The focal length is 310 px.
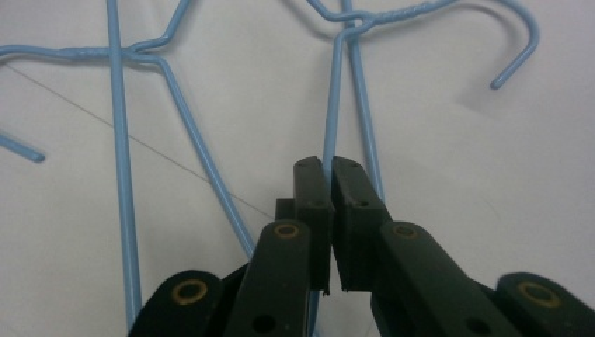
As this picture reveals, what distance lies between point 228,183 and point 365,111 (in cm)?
7.4

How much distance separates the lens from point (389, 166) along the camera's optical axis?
5.66 inches

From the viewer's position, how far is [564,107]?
0.500 ft

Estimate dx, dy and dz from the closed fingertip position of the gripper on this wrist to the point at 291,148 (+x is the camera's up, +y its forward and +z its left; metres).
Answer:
(0.016, 0.033, 0.012)

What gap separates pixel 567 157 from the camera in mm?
145

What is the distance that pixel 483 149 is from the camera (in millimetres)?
146

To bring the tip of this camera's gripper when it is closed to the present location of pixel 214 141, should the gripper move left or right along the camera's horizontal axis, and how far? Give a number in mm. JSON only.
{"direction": "left", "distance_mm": 49}

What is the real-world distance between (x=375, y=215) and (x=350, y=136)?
0.080 meters

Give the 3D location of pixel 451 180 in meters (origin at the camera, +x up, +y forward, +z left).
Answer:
(-0.006, 0.142, -0.072)

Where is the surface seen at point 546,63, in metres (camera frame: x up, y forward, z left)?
(0.054, 0.159, -0.131)

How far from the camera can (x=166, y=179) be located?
142 mm

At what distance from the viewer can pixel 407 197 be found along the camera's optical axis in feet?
0.460

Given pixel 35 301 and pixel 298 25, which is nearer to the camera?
pixel 35 301

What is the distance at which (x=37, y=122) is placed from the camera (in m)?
0.148

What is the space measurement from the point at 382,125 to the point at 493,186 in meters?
0.058

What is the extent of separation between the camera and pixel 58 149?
14.5 centimetres

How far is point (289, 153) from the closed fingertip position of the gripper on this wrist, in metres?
0.037

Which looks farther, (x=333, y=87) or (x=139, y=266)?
(x=333, y=87)

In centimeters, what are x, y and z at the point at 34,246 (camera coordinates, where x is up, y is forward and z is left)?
(-3.5, 13.3, 11.6)

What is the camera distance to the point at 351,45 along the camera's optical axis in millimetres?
160

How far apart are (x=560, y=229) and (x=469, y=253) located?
0.044 metres

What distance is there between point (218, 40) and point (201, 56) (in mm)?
13

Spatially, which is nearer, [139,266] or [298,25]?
[139,266]

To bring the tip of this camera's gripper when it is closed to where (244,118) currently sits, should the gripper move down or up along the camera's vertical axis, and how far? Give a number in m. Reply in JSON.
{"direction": "up", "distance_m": 0.031}

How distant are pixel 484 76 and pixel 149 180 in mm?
175
